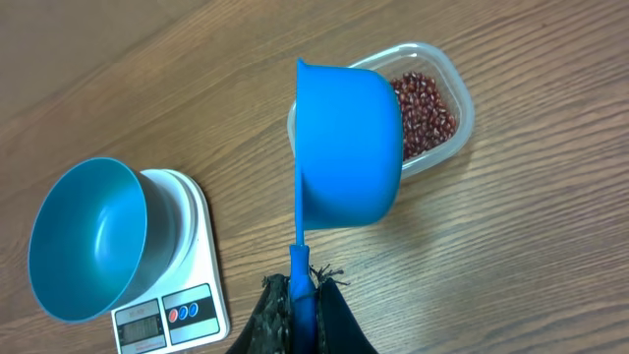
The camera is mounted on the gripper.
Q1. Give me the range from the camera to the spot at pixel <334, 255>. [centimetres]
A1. That's 34.2 centimetres.

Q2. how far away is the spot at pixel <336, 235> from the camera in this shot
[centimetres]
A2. 34.6 centimetres.

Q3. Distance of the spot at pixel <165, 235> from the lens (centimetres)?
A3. It's roughly 33.1 centimetres from the lens.

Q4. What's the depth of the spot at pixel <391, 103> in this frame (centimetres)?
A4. Depth: 11.1 centimetres.

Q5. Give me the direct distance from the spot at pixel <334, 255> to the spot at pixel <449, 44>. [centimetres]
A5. Roughly 26.7 centimetres.

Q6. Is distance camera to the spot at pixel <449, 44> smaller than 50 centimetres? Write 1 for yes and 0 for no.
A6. 1

